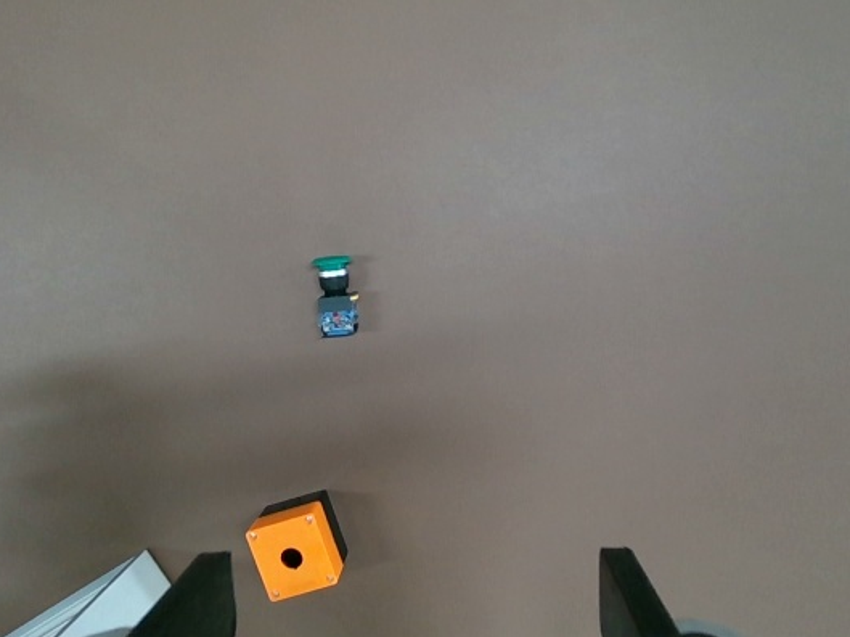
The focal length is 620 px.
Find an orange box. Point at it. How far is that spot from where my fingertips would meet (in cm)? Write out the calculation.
Where the fingertips would meet: pixel (417, 560), depth ≈ 16.4 cm
Orange box: pixel (299, 549), depth ≈ 61.1 cm
Ahead = object depth - fingertip depth = 61.1 - 16.4 = 44.7 cm
Right of the fingertips ≈ -14.6 cm
Down from the fingertips ≈ 15.2 cm
Total distance = √(ahead² + right² + down²) = √(44.7² + (-14.6)² + 15.2²) = 49.4 cm
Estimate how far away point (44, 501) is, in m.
0.674
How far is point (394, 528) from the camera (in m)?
0.672
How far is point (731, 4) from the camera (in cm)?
58.9
